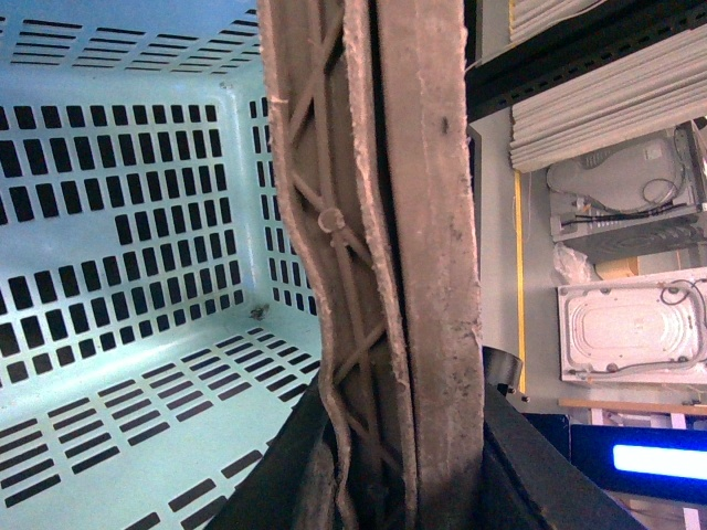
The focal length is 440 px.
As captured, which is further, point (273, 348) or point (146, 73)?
point (273, 348)

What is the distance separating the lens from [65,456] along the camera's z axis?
24.7 centimetres

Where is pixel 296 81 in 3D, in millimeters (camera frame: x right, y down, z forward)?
(-9, -32, 74)

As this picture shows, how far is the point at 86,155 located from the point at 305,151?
26.8 centimetres

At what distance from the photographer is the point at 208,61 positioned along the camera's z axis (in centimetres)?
28.4

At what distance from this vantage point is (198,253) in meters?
0.35

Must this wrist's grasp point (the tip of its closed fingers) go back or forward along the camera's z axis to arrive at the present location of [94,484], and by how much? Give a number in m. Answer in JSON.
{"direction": "forward", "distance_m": 0.129}

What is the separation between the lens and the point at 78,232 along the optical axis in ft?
0.93

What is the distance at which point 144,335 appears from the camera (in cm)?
32.5

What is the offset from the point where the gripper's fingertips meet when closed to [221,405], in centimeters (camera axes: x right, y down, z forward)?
(-9.4, 6.7, 18.4)

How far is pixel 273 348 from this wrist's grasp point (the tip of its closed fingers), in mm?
255

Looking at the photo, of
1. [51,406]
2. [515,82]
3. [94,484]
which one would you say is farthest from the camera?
[515,82]

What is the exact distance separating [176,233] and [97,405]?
12.9 centimetres

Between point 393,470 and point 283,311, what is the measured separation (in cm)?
30.1

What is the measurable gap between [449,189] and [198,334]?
12.68 inches

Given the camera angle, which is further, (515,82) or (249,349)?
(515,82)

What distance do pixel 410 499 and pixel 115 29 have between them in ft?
0.82

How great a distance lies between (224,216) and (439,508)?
0.32 metres

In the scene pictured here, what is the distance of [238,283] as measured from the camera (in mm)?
374

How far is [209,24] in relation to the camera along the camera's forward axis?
0.766 feet

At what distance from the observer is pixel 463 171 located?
69mm

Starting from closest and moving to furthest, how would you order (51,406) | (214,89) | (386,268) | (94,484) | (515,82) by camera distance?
(386,268)
(94,484)
(51,406)
(214,89)
(515,82)

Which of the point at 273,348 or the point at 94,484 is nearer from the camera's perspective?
the point at 94,484

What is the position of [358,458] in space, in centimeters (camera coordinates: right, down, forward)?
(0.1, 3.0, 6.9)

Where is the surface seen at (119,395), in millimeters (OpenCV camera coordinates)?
(-157, 85, 295)

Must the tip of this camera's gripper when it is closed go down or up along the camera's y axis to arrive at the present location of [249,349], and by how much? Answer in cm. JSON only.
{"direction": "down", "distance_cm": 4.0}

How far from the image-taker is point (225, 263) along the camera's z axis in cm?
36.5
